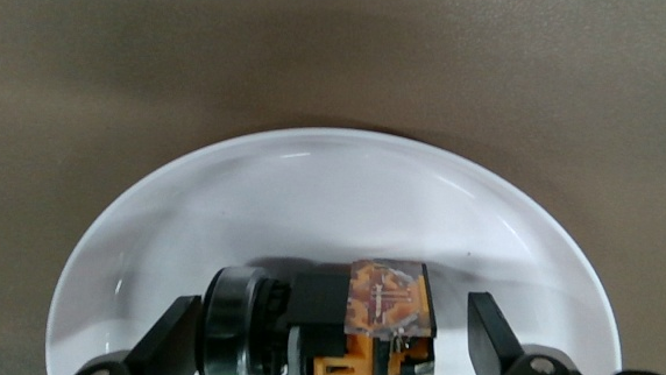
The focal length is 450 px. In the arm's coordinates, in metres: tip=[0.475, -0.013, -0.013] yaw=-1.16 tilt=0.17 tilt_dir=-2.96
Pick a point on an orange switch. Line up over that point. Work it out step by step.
Orange switch: pixel (362, 324)
Going straight down, the gripper lands at: (335, 302)
Offset right in the image ≈ 0.011 m
Offset up in the image ≈ 0.023 m (measured parallel to the ground, though from here the point appears below the landing spot)
Image right, in the arm's axes = (cos(yaw), sin(yaw)) = (cos(-1.16), sin(-1.16)) = (0.399, -0.917)
Image up, in the arm's axes = (-sin(yaw), cos(yaw)) = (0.917, 0.399)
Move = offset right × image right + offset up × image up = 0.011 × (0.399, -0.917) + 0.023 × (0.917, 0.399) = (0.025, -0.001) m
Target = tip + move = (0.475, -0.013) + (0.025, -0.001) = (0.500, -0.014) m
Distance to move = √(0.025² + (-0.001)²) = 0.025 m
Already lined up (within 0.02 m)? 0.025 ≥ 0.02, so no
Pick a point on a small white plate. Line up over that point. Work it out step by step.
Small white plate: pixel (339, 195)
Going straight down, the gripper lands at: (335, 302)
Offset right in the image ≈ 0.003 m
Offset up in the image ≈ 0.047 m
Image right, in the arm's axes = (cos(yaw), sin(yaw)) = (cos(-1.16), sin(-1.16)) = (0.399, -0.917)
Image up, in the arm's axes = (-sin(yaw), cos(yaw)) = (0.917, 0.399)
Move = offset right × image right + offset up × image up = 0.003 × (0.399, -0.917) + 0.047 × (0.917, 0.399) = (0.044, 0.016) m
Target = tip + move = (0.475, -0.013) + (0.044, 0.016) = (0.519, 0.003) m
Distance to move = √(0.044² + 0.016²) = 0.047 m
Already lined up (within 0.02 m)? 0.047 ≥ 0.02, so no
